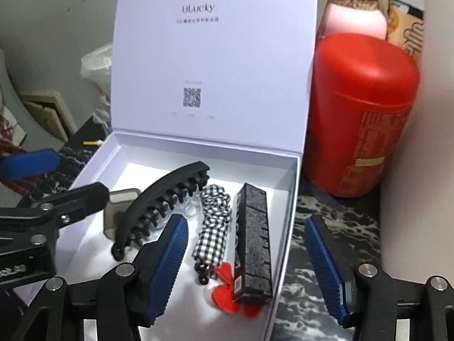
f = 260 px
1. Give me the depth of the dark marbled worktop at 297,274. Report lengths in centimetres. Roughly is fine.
21 centimetres
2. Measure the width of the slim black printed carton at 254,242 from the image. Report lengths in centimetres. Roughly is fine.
3 centimetres
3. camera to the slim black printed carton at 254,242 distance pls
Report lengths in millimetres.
197 millimetres
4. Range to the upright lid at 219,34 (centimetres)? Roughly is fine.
22 centimetres
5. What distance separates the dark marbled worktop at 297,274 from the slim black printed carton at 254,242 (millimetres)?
58 millimetres
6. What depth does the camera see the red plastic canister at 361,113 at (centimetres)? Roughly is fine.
19 centimetres
